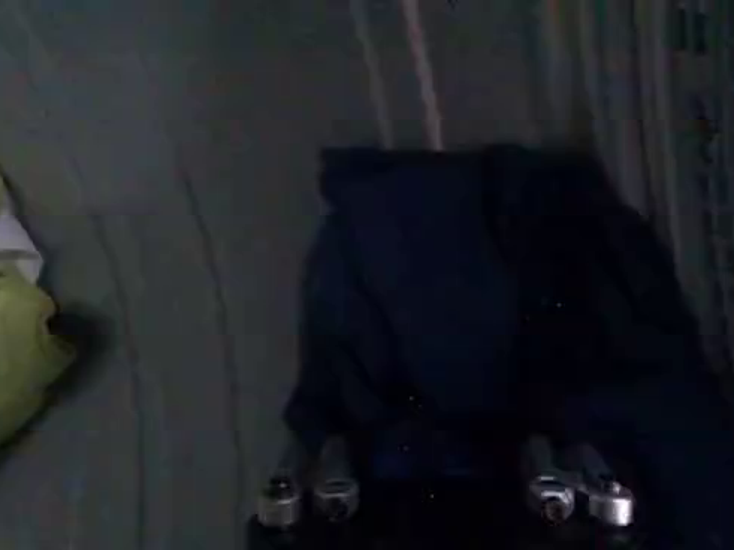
(1) hey which is further back, point x=224, y=81 or point x=103, y=431
Solution: point x=103, y=431
(2) Find the real distance, not the image one, between point x=139, y=87 and point x=103, y=431. (Unit: mm) Roughly is fine. Just the number.
Solution: 171
(3) Point x=18, y=172 — depth, in mm? Roughly is fine. Just the number.
Solution: 238
(4) What's the range from the camera to point x=139, y=87, in mm? Roughly is fine. Just the number.
Solution: 222
(5) Determine the distance from point x=56, y=44 to point x=18, y=172. (Unit: mm) Roughly is fine. Just the number.
Solution: 61
(6) How far does the camera sit from point x=482, y=85, in mm? Roughly is fine. Just the number.
Solution: 202
